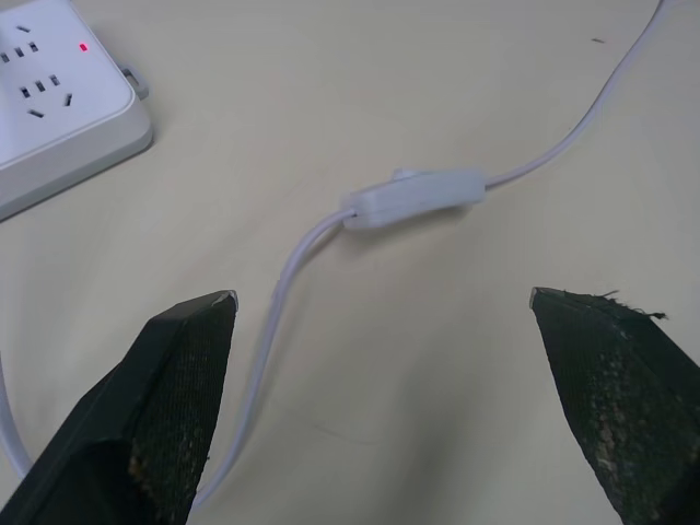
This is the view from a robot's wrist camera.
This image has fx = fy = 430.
In this picture, how far from the camera is the spot at pixel x=77, y=340 (millimeters)?
166 mm

In this picture, how far from the camera is the spot at pixel x=38, y=225 (millimeters)?
190 mm

In this picture, how far from the camera is the spot at pixel x=20, y=217 (millimeters)?
191 mm

In this picture, how far from the camera is the spot at pixel x=356, y=433 (millimeters)?
155 mm

In this picture, how far from the camera is the spot at pixel x=225, y=293 (millimeters)?
97 mm

In this picture, how far from the camera is the spot at pixel x=312, y=391 (millimeters)?
161 mm

Give the depth of the spot at pixel x=398, y=427 relative to the camera. (Unit: millimeters)
156 mm

From the spot at pixel x=356, y=433, how far is the spot at pixel x=20, y=217 (millimeters)?
175 mm

